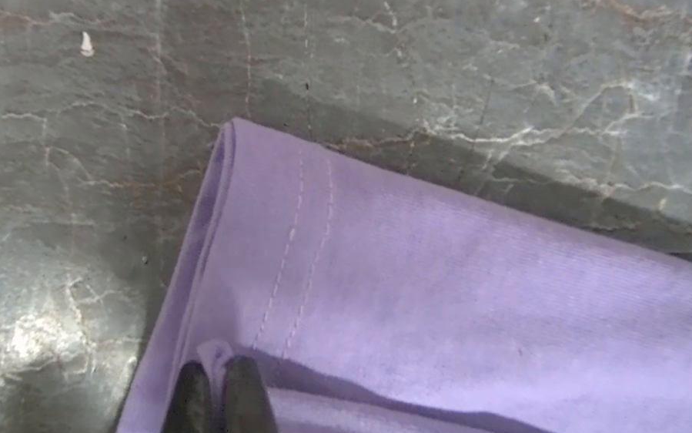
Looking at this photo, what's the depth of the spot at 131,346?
Looks like 11.7 cm.

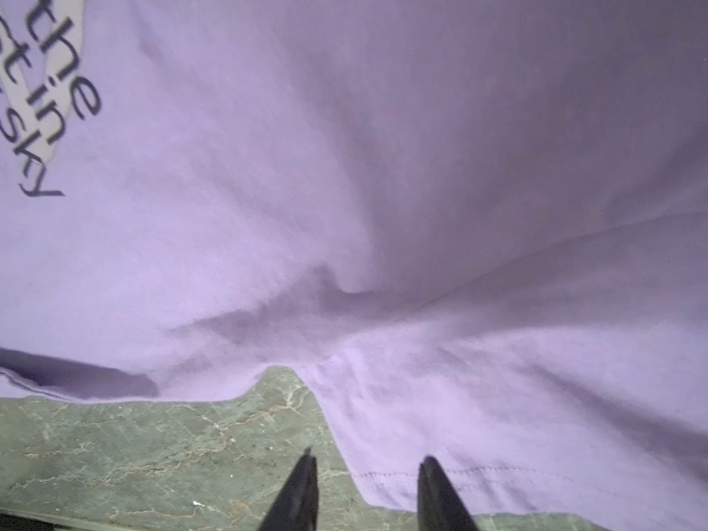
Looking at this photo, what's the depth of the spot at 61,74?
Looks like 13.0 cm.

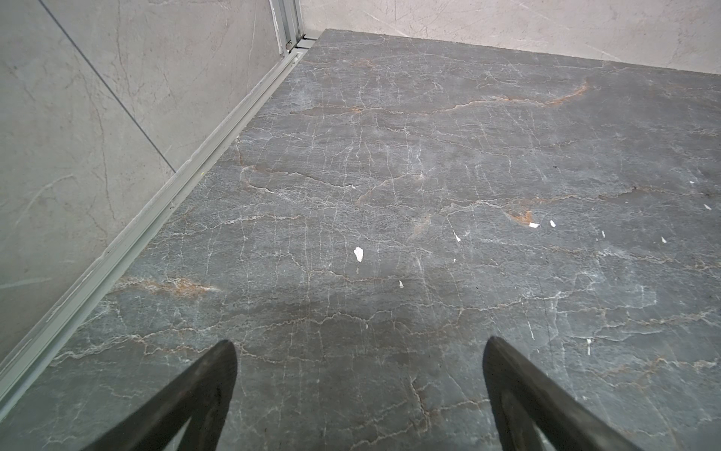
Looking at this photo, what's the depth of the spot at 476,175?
Looks like 21.2 cm.

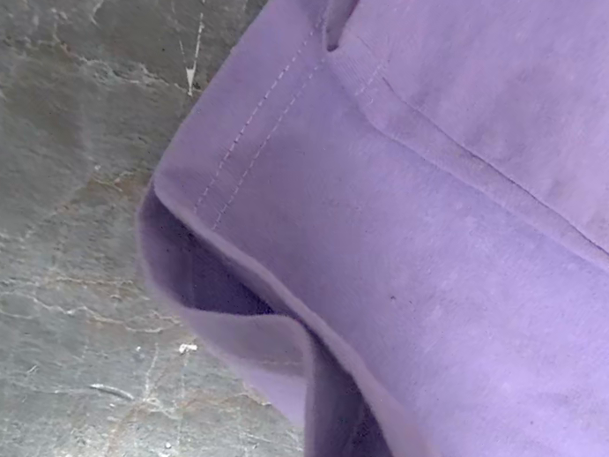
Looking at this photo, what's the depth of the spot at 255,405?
Looks like 17.5 cm.

